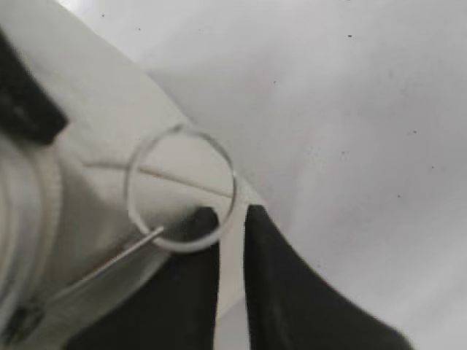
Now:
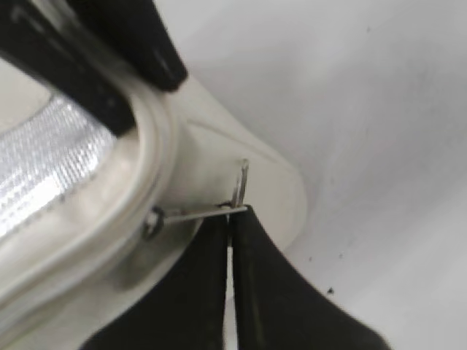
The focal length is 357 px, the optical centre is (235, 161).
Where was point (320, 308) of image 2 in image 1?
on the gripper
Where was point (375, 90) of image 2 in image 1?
[351, 121]
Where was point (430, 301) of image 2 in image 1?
out of view
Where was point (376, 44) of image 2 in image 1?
[353, 71]
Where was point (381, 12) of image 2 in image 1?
[361, 36]
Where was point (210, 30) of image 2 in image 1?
[181, 47]
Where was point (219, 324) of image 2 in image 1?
on the gripper
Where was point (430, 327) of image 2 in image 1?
out of view
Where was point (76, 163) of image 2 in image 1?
out of view
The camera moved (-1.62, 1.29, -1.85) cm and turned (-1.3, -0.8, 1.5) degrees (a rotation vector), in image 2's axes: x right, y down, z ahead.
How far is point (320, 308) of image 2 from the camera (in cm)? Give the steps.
Match in image 1: it moves with the camera, so can't triangulate
Depth ≈ 6.6 cm
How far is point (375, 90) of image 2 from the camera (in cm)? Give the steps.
Match in image 1: (351, 121)
Lens distortion: small
Without the rotation = (351, 121) rotated by (1.3, 0.8, -1.5) degrees = (356, 109)
Parallax in x = 356 - 375 = -19 px
Pixels from centre = 356 - 235 = 121 px
Depth = (focal length * move right - pixels from centre * move ahead) / parallax = (357 * (-1.62) - 121 * (-1.85)) / (-19) = (-578.34 - (-223.85)) / (-19) = -354.49 / (-19) = 18.7 cm
